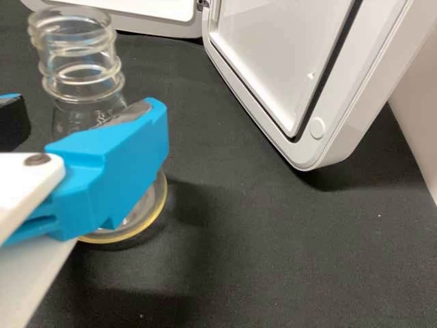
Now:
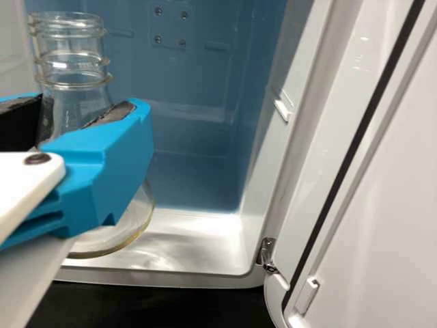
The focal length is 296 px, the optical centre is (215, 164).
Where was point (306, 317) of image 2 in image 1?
[219, 25]
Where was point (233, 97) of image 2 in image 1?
out of view
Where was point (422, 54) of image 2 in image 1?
out of view
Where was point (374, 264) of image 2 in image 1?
out of view
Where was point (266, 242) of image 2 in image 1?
out of view
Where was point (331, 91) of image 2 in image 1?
out of view
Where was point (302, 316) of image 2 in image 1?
[217, 25]
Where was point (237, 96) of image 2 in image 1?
out of view
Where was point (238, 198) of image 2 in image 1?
out of view
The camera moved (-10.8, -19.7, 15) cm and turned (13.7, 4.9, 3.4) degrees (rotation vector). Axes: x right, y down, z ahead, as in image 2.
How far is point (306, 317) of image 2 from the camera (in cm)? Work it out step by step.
In image 1: (219, 25)
Lens distortion: small
Without the rotation = (219, 25) rotated by (-13.7, -4.9, -3.4) degrees = (189, 104)
Disparity in y = 104 − 317 = -213 px
Pixels from centre = 104 − 164 = -60 px
Depth = (focal length × move down − pixels from centre × move ahead) / disparity = (296 × (-19.7) − (-60) × 15) / (-213) = (-5831.2 − (-900)) / (-213) = -4931.2 / (-213) = 23.2 cm
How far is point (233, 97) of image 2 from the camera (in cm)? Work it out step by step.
In image 1: out of view, so can't triangulate
Estimated depth ≈ 40.6 cm
